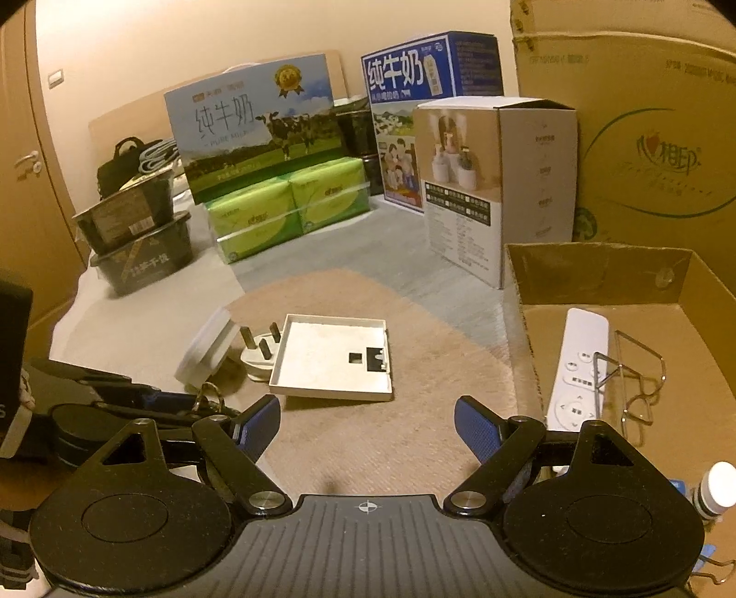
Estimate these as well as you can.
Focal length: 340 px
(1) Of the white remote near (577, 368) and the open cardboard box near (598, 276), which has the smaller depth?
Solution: white remote
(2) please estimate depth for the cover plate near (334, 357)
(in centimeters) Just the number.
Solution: 27.1
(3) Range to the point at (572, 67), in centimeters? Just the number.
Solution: 24.0
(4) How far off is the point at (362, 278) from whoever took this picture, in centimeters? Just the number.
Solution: 39.0
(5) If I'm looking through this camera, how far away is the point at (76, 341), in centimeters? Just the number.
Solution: 39.3
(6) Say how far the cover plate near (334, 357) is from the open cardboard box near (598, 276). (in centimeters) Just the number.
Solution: 24.7
